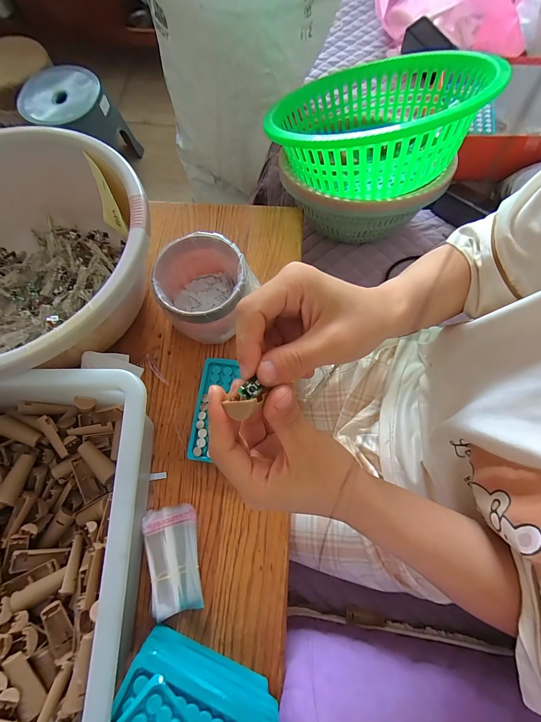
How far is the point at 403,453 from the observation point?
0.36 metres

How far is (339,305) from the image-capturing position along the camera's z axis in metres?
0.17

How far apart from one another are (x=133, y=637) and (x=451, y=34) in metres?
1.27

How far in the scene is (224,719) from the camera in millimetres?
237

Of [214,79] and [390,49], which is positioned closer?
[214,79]

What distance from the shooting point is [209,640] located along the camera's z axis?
325 millimetres

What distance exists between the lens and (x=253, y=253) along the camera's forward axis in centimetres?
48.4

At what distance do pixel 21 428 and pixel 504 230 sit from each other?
0.50 m

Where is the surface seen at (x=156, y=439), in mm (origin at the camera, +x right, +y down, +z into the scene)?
(-149, 103, 393)

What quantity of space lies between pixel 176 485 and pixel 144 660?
160mm

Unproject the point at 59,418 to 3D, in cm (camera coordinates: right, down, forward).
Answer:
(-24.4, 6.7, 34.7)

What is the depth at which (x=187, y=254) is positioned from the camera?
415mm

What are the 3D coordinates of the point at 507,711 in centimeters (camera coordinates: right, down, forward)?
(23.5, 34.9, 30.0)

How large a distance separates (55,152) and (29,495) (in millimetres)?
422

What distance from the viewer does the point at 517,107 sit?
0.62 m

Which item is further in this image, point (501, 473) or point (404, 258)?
point (404, 258)

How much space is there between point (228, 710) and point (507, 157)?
84.6 cm

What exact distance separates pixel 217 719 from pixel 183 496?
190mm

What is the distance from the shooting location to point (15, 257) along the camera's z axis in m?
0.45

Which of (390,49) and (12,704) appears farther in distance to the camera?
(390,49)

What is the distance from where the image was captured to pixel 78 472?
12.74 inches

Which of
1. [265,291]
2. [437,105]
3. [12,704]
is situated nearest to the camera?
[265,291]

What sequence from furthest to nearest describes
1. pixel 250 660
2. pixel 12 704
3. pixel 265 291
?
pixel 250 660 → pixel 12 704 → pixel 265 291
